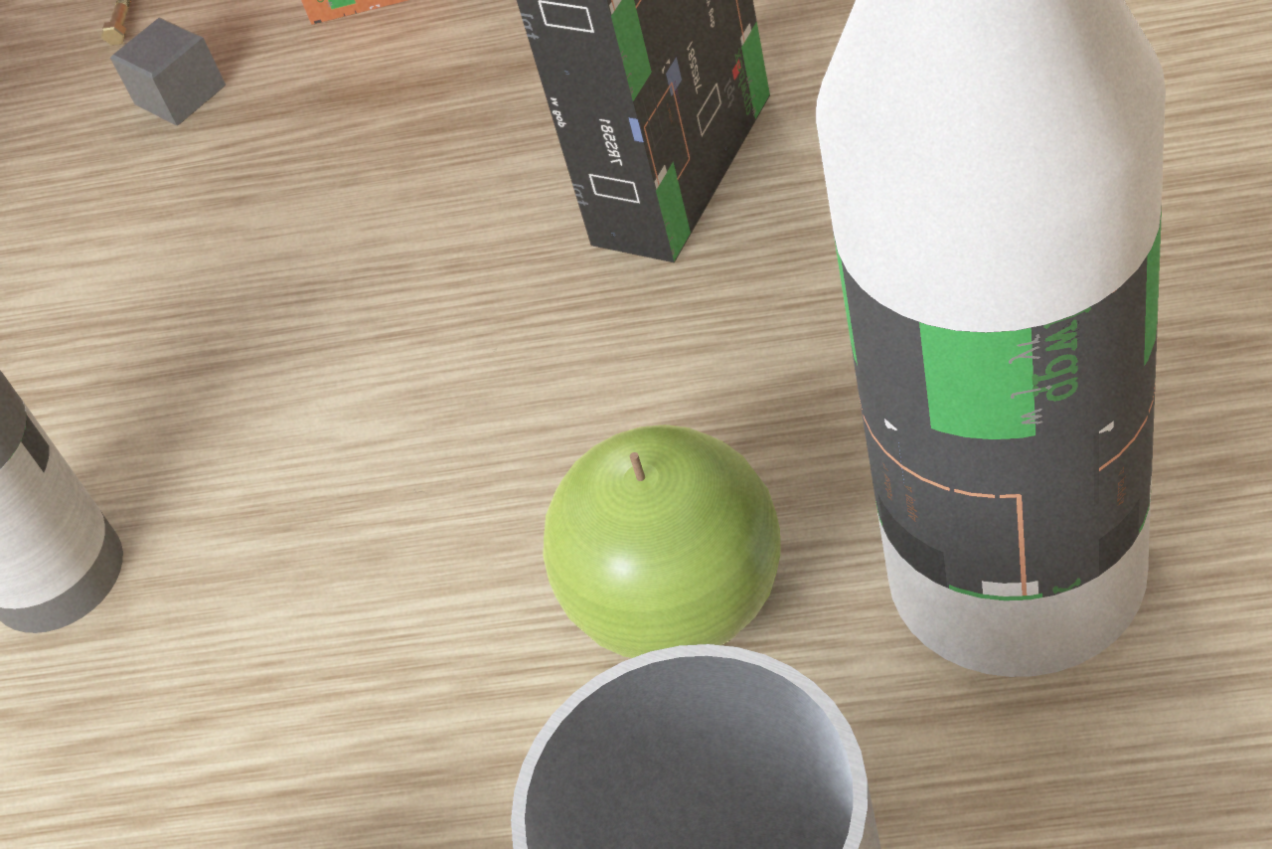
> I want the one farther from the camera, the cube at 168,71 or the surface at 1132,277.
The cube at 168,71, it's more distant.
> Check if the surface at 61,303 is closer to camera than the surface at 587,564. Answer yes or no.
No.
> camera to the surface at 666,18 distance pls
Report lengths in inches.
I'd estimate 23.7 inches.
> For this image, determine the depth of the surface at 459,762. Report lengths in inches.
It's about 21.4 inches away.
